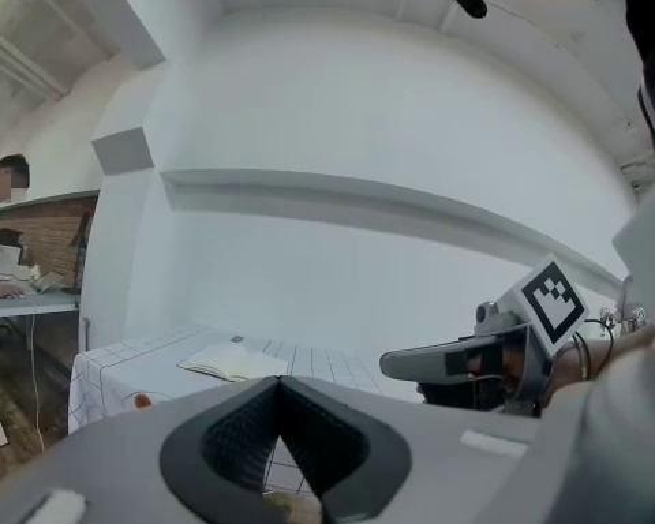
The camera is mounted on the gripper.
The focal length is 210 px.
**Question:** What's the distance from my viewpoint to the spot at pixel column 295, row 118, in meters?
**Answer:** It's roughly 0.808 m from the lens.

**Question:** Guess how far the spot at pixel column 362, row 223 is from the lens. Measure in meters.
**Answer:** Around 0.948 m.

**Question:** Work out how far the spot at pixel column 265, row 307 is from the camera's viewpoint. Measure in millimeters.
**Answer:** That's 864 mm.

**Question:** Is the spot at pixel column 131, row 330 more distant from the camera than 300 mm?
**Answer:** Yes

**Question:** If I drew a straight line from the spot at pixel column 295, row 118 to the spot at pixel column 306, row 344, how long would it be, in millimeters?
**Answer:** That's roughly 1006 mm.

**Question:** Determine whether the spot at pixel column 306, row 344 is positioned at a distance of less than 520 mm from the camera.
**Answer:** No

